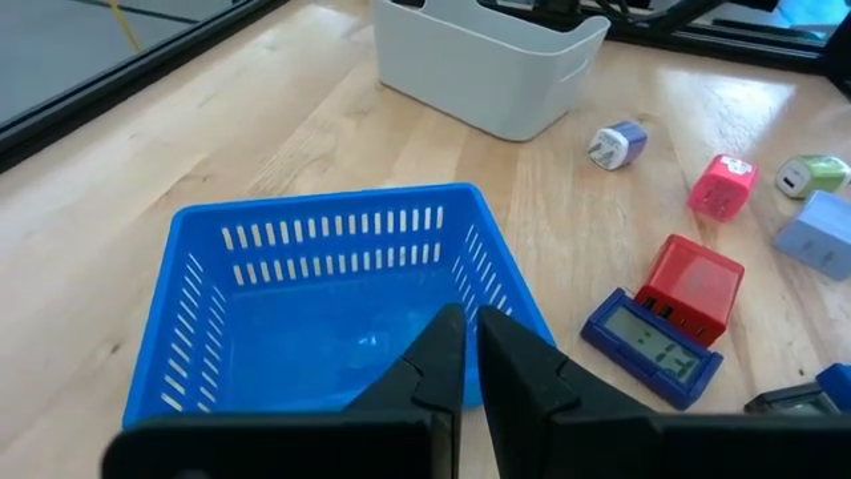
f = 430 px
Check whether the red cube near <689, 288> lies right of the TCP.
yep
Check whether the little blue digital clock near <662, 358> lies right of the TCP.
yep
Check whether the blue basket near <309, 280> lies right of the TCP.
nope
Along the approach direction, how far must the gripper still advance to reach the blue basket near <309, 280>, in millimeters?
131 mm
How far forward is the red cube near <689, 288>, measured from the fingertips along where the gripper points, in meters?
0.123 m
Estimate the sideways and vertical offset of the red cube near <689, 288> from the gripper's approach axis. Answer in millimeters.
right: 137 mm and down: 51 mm
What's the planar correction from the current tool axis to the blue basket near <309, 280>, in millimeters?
left: 80 mm and down: 49 mm
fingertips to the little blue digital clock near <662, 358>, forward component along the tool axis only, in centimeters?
9.4 cm
